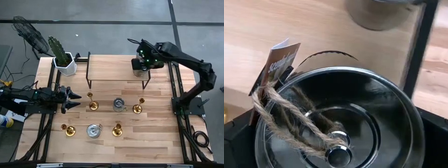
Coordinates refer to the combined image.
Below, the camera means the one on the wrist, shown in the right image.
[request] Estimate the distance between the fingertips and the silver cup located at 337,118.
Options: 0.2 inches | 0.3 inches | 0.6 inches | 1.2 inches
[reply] 1.2 inches
